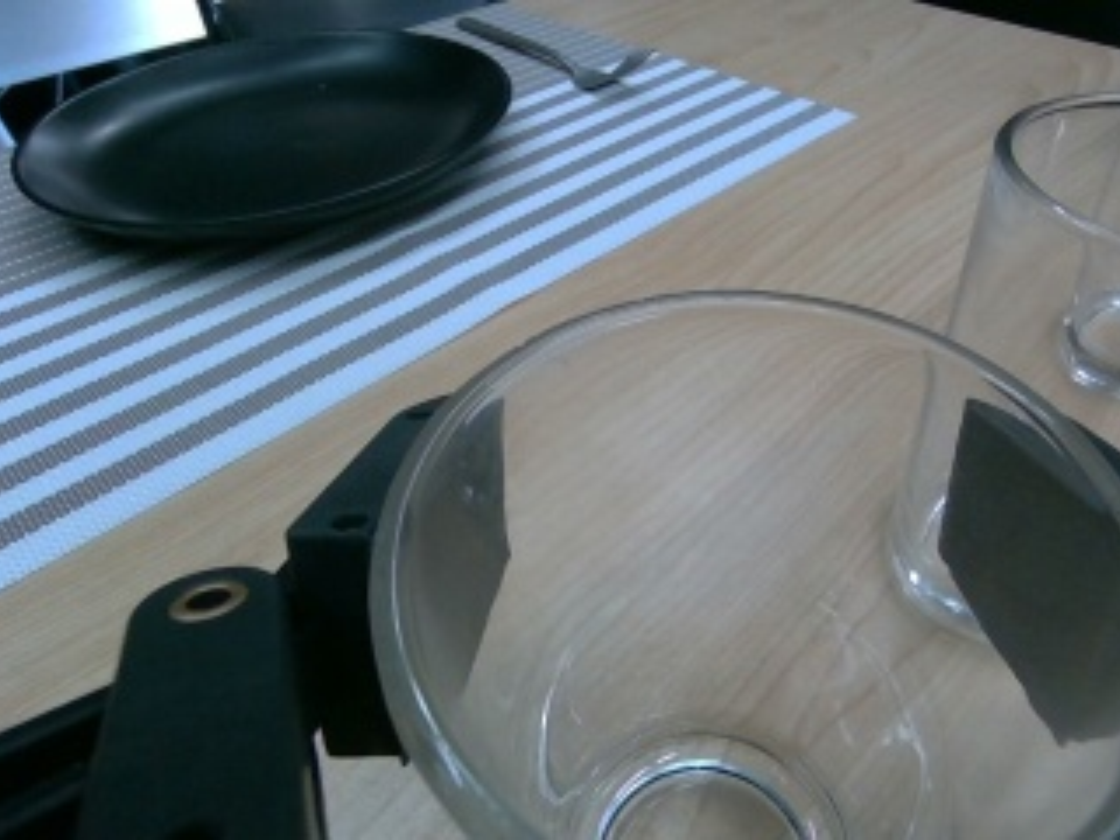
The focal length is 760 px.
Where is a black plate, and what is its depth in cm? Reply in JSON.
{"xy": [253, 138], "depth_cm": 36.8}
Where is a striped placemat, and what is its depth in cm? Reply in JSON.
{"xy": [120, 362], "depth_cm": 26.3}
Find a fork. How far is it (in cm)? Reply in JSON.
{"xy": [589, 78], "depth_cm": 43.2}
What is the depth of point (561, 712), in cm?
13.3
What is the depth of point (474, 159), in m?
0.367
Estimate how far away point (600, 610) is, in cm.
13.1
